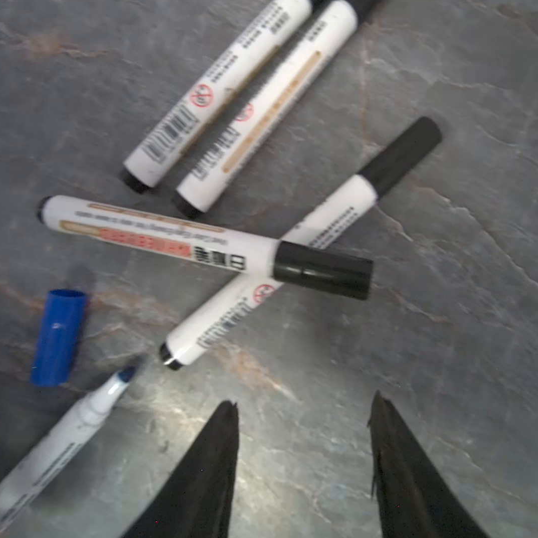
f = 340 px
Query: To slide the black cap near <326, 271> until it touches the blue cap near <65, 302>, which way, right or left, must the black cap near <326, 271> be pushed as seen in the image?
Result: left
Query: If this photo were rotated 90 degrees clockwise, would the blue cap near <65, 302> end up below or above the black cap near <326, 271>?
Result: above
